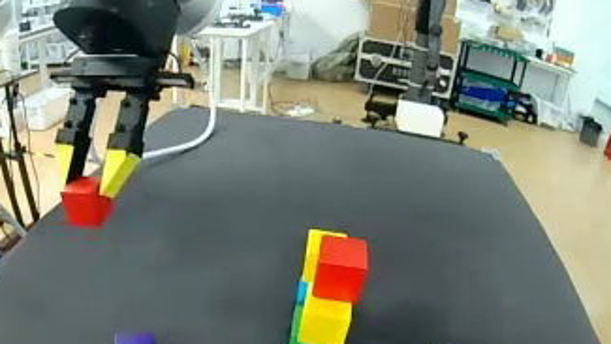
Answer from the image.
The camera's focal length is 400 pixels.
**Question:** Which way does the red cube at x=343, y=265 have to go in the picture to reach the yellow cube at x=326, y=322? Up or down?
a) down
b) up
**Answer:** a

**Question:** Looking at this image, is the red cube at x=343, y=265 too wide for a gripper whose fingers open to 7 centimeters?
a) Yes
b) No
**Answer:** b

